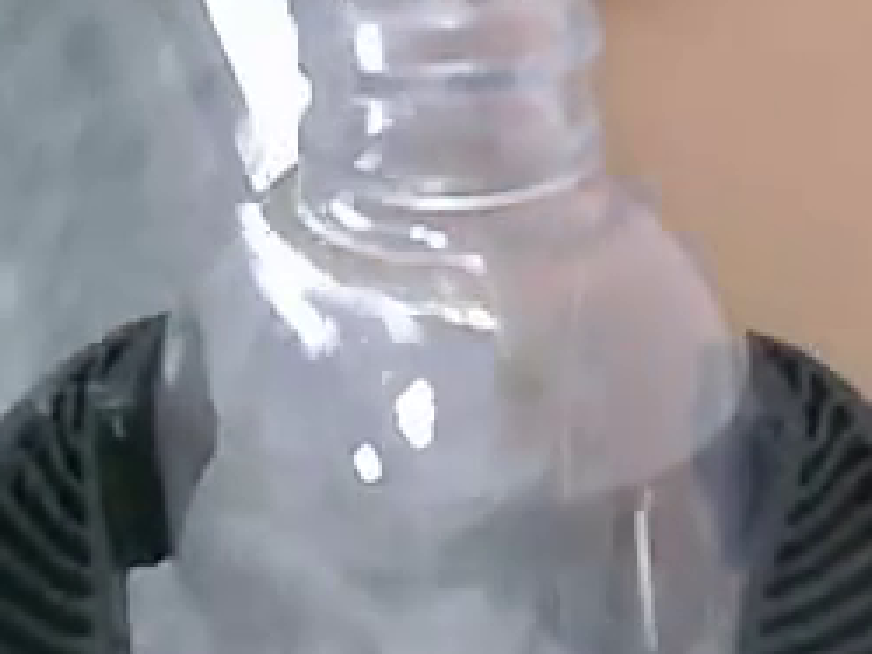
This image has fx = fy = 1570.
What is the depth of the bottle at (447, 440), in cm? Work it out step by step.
Real span: about 4.4 cm
Edges: (162, 440), (744, 440)
Apparent span = 744 - 162 = 582 px
Depth = focal length * real span / apparent span = 1570 * 4.4 / 582 = 11.9 cm
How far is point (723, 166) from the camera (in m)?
0.288
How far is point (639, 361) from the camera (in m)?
0.121
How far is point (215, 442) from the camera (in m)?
0.117
